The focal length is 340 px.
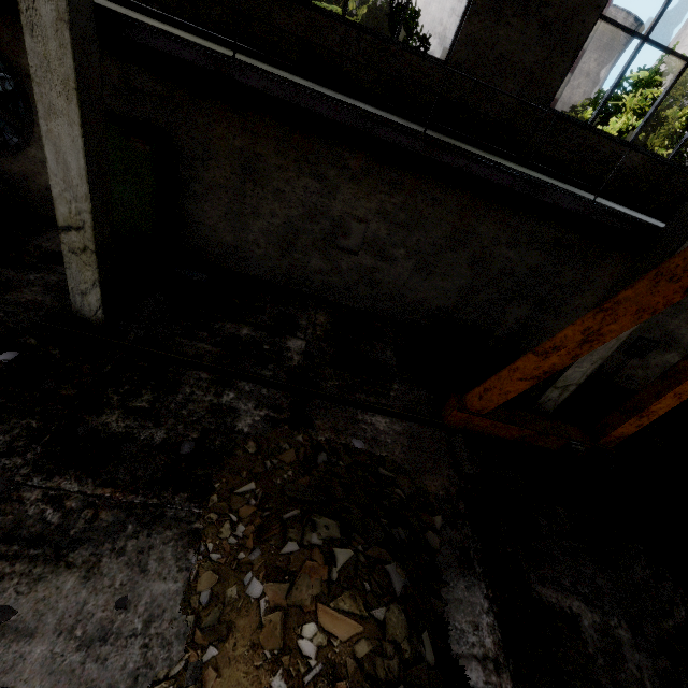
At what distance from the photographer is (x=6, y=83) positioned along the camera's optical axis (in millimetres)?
6211

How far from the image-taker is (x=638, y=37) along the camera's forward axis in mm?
5625

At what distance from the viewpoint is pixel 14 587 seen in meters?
3.00

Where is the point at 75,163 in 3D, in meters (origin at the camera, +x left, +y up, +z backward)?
(3.26, 2.19, -4.18)

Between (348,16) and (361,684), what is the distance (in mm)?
16976

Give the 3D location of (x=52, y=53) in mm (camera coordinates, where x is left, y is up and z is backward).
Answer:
(3019, 3008, -3559)

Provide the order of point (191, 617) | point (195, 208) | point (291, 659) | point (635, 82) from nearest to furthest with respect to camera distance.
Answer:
point (291, 659) < point (191, 617) < point (195, 208) < point (635, 82)

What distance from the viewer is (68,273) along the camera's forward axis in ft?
16.6

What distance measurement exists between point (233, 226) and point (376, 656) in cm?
752

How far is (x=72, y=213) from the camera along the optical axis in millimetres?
4531

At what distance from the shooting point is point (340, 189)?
23.2 feet

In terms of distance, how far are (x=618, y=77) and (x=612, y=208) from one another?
3.12 meters

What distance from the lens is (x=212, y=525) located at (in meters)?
3.85

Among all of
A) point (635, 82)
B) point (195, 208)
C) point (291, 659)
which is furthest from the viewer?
point (635, 82)

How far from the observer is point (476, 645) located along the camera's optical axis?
3764 mm

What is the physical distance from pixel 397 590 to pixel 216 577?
5.99 ft

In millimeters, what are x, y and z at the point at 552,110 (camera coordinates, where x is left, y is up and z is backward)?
(-3772, 4240, -6238)

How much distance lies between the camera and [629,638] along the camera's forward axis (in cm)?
436

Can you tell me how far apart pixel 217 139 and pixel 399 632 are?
26.2 feet

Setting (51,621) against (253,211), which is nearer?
(51,621)

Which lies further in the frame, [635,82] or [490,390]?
[635,82]

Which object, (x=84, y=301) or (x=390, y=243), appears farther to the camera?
(x=390, y=243)

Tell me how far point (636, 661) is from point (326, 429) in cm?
474
